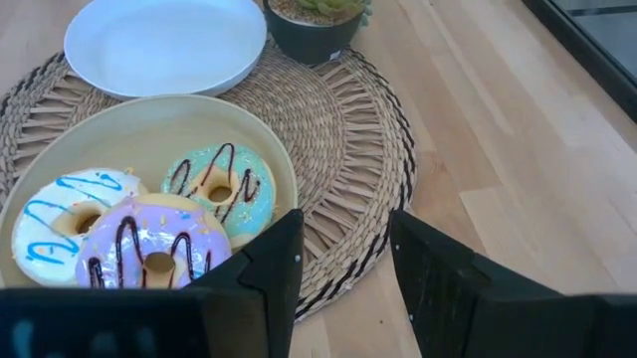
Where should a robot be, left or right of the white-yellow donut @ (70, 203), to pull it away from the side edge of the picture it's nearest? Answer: Right.
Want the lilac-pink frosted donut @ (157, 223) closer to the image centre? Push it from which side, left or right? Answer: Left.
